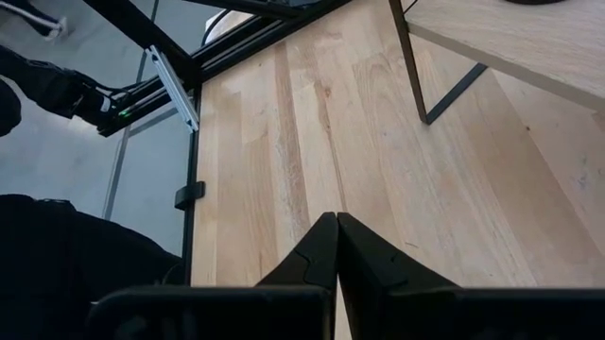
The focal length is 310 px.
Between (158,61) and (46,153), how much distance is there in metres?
3.350

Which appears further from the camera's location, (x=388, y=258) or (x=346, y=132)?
(x=346, y=132)

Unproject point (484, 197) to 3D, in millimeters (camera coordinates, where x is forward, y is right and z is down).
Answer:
(279, 166, 23)

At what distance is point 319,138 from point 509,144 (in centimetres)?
20.6

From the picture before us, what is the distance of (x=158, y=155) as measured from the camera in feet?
6.733

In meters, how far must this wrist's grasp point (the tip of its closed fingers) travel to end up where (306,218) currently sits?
0.253

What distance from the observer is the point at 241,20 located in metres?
0.567

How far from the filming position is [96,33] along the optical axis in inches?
135.08

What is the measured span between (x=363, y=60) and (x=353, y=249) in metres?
0.382

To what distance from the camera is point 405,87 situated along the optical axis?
365 millimetres

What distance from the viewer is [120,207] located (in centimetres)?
201.7

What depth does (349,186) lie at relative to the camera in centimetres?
35.0

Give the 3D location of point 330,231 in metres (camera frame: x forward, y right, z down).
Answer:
(0.087, 0.008, 0.017)

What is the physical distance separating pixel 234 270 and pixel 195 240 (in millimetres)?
90

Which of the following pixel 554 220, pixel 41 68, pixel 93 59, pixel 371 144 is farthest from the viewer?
pixel 93 59

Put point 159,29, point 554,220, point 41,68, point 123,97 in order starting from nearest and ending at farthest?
1. point 554,220
2. point 159,29
3. point 41,68
4. point 123,97

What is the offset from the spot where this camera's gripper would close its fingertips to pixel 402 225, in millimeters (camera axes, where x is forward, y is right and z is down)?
(196, 88, 34)

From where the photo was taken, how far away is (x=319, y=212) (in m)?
0.355

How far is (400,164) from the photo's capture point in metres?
0.331

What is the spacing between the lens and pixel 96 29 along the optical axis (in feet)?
11.381

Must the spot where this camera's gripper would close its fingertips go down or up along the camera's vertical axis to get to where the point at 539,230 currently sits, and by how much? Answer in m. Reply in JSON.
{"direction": "down", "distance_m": 0.030}

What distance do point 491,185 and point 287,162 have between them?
0.762 ft

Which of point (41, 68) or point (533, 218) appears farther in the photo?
point (41, 68)

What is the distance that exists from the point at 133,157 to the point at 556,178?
2.419m

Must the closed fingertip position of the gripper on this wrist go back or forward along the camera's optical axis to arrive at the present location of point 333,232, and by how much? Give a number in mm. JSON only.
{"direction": "back", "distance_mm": 23}

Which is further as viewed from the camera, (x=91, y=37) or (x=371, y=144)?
(x=91, y=37)

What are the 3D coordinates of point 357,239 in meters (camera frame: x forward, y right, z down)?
(0.082, 0.014, 0.018)
